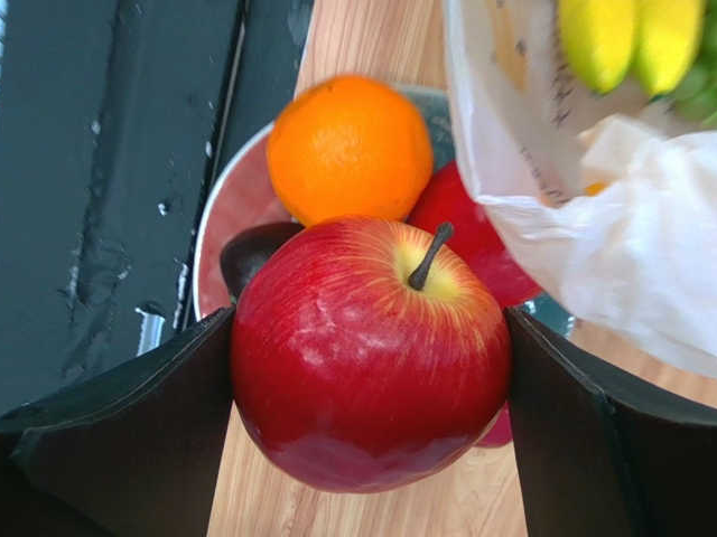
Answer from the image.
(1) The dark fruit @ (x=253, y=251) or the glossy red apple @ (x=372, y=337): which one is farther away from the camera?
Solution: the dark fruit
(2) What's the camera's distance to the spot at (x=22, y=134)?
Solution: 26.5cm
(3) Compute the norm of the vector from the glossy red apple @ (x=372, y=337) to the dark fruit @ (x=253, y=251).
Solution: 12.7cm
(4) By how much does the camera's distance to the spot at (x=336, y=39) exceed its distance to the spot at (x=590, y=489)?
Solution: 18.3cm
